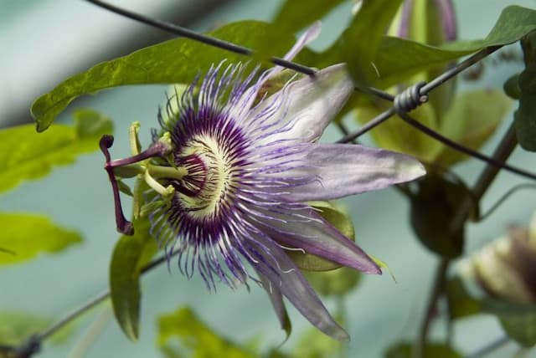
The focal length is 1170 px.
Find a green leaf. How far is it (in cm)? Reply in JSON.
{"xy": [159, 66], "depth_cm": 28.9}
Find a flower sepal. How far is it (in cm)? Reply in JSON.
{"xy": [336, 222], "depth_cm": 27.5}
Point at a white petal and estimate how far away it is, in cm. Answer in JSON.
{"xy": [350, 171], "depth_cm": 26.4}
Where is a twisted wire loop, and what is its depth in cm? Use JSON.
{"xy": [409, 99], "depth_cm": 27.4}
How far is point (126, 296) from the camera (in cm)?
32.2
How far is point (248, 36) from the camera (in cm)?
29.1
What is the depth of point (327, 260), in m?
0.271
